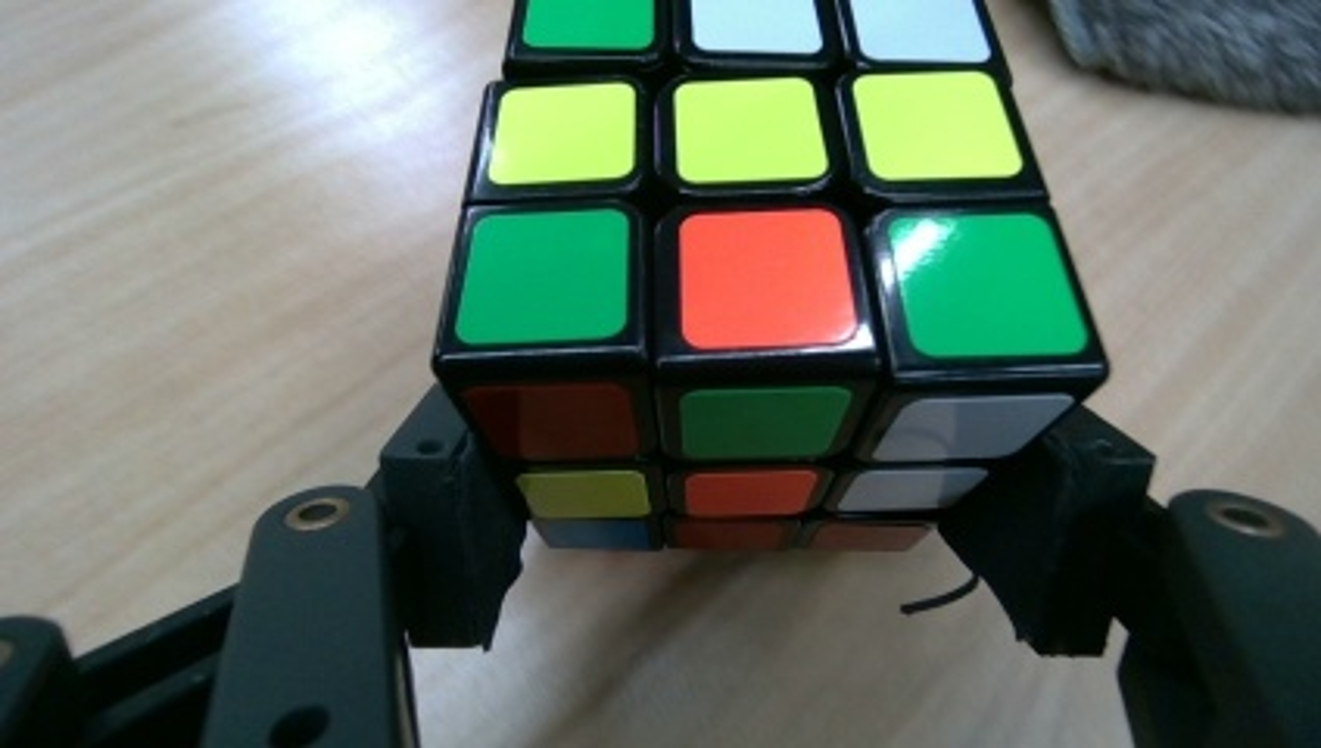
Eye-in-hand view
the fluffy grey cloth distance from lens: 16 cm.
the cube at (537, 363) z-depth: 6 cm.
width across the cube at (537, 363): 2 cm.
